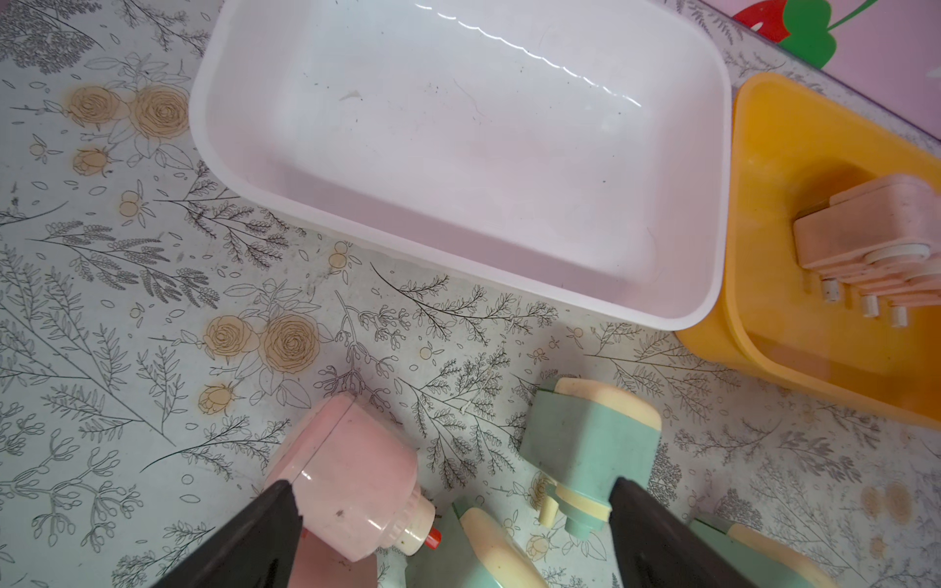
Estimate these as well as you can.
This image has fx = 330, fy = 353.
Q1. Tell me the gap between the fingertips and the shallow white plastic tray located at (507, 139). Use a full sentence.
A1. The gap from the gripper tips to the shallow white plastic tray located at (507, 139) is around 27.8 cm.

